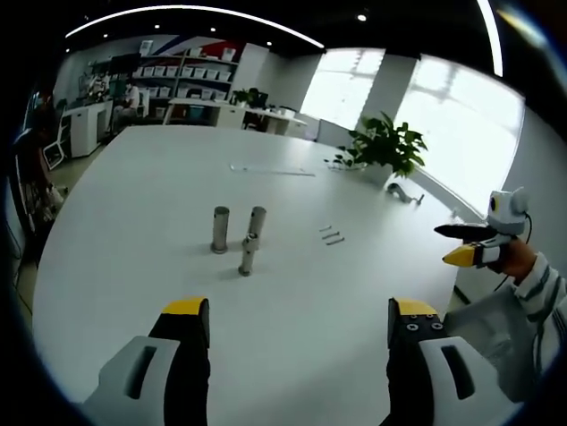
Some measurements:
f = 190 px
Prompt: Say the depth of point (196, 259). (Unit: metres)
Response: 0.230 m

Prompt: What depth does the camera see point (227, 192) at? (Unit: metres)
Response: 0.391 m

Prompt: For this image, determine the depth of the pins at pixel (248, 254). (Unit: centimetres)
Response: 21.5 cm

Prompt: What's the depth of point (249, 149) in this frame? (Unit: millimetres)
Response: 706 mm

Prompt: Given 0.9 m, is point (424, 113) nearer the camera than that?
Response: nope

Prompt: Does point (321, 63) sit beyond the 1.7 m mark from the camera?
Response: yep

